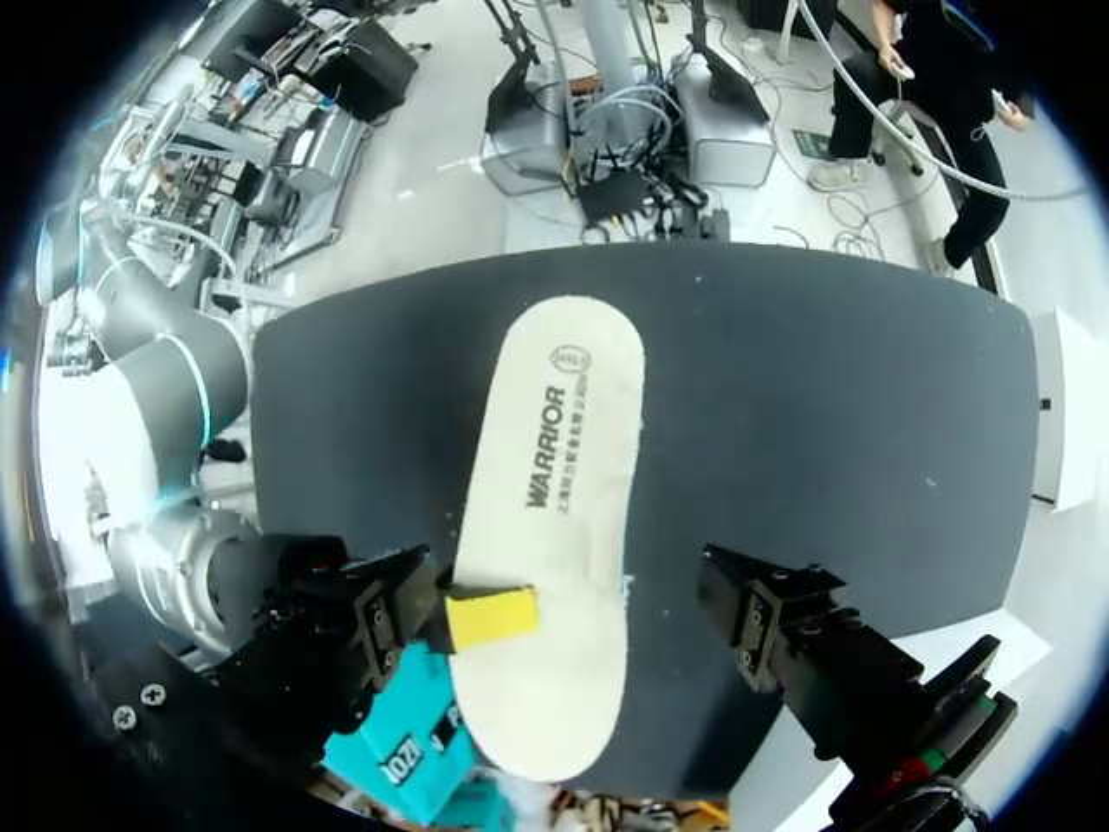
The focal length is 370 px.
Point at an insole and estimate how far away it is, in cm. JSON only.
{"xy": [541, 694], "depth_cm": 14.0}
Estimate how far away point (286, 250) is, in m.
1.373
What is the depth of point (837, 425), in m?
0.246
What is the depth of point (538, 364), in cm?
15.7
